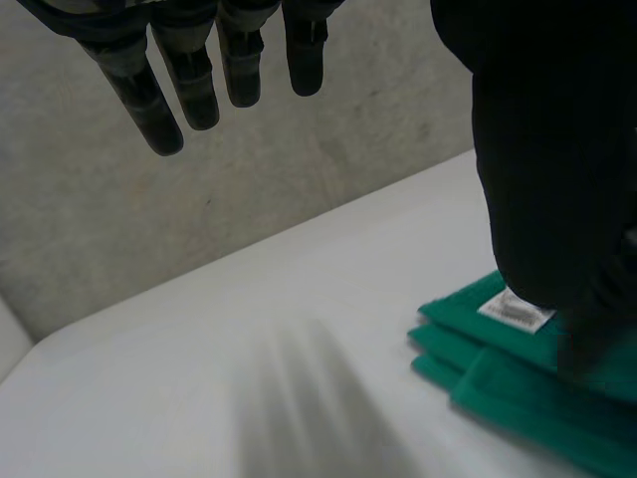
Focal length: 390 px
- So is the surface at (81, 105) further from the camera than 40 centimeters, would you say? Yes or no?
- Yes
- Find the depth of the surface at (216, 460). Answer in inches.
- 10.5 inches
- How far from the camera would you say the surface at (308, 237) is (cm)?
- 63.8 centimeters
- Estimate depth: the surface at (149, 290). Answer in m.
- 0.679 meters
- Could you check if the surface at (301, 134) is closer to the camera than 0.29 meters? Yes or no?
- No
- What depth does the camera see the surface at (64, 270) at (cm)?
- 64.0 centimeters
